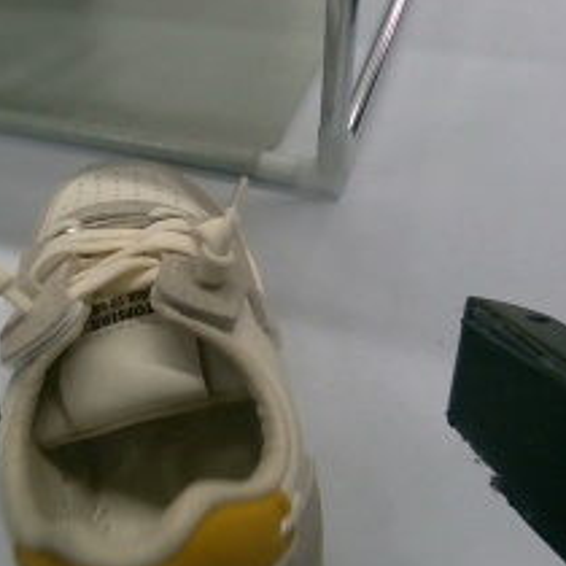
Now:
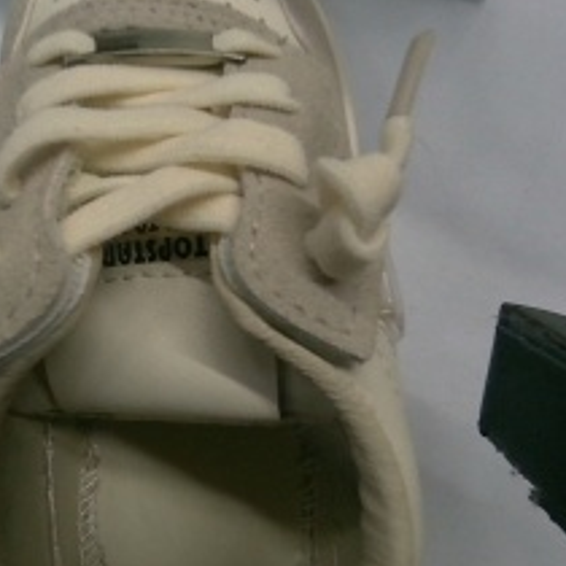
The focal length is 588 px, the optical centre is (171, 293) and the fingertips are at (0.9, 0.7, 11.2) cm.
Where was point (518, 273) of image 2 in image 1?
[401, 349]
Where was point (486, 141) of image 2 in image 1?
[359, 273]
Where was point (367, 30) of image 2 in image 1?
[266, 226]
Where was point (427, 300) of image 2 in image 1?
[340, 380]
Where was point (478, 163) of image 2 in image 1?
[356, 286]
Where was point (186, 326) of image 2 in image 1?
[143, 345]
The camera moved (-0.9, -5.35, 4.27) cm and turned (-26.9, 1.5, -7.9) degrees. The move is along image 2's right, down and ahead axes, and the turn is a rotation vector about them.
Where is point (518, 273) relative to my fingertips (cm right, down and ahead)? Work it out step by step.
Match in image 1: (401, 349)
Lens distortion: small
With the camera's turn undone = (401, 349) rotated by (26.9, -1.5, 7.9) degrees = (405, 97)
Parallax in y = 97 - 273 = -176 px
Pixels from centre = 97 - 293 = -196 px
Depth = (focal length × move down - pixels from centre × move ahead) / parallax = (588 × (-5.35) - (-196) × 4.27) / (-176) = (-3145.8 - (-836.92)) / (-176) = -2308.88 / (-176) = 13.1 cm
Right of the camera = (x - centre x) × depth / focal length = (518 - 171) × 13.1 / 588 = 7.7 cm
Down from the camera = (y - centre y) × depth / focal length = (273 - 293) × 13.1 / 588 = -0.4 cm
From the fingertips = (right, down, depth) - fingertips = (7.7, -0.4, 13.1) - (0.9, 0.7, 11.2) = (6.8, -1.1, 1.9) cm
If I closed now, would that point be between the fingertips? no
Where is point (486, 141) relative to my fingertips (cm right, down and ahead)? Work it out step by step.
Match in image 1: (359, 273)
Lens distortion: small
With the camera's turn undone = (359, 273) rotated by (26.9, -1.5, 7.9) degrees = (387, 2)
Parallax in y = 2 - 141 = -139 px
Pixels from centre = 2 - 293 = -291 px
Depth = (focal length × move down - pixels from centre × move ahead) / parallax = (588 × (-5.35) - (-291) × 4.27) / (-139) = (-3145.8 - (-1242.57)) / (-139) = -1903.23 / (-139) = 13.7 cm
Right of the camera = (x - centre x) × depth / focal length = (486 - 171) × 13.7 / 588 = 7.3 cm
Down from the camera = (y - centre y) × depth / focal length = (141 - 293) × 13.7 / 588 = -3.5 cm
From the fingertips = (right, down, depth) - fingertips = (7.3, -3.5, 13.7) - (0.9, 0.7, 11.2) = (6.4, -4.2, 2.5) cm
If I closed now, would that point be between the fingertips? no
